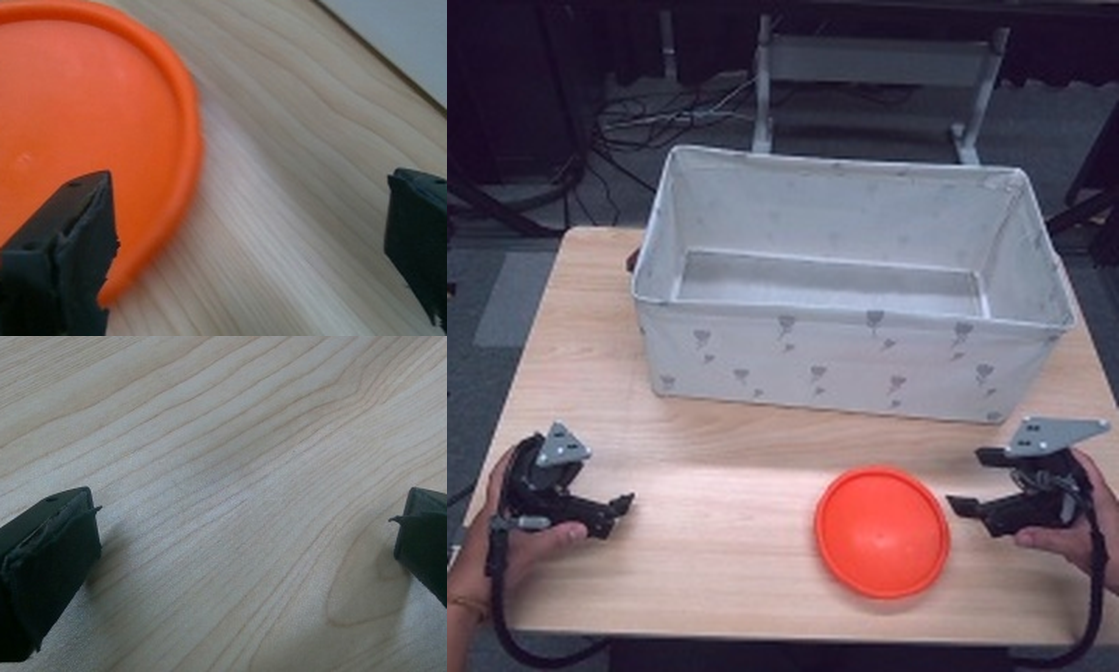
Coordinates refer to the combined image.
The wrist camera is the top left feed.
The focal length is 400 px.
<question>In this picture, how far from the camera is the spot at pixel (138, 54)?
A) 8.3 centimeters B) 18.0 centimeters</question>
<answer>B)</answer>
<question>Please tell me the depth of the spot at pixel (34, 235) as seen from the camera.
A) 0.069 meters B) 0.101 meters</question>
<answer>A)</answer>
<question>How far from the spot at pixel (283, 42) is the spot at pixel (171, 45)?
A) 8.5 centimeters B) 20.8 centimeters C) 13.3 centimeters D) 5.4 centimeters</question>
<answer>D)</answer>
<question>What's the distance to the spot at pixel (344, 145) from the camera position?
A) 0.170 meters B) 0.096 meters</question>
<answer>A)</answer>
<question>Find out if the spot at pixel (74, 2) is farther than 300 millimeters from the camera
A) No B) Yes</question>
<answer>A)</answer>
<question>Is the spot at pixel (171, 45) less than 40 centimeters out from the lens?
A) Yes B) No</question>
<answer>A)</answer>
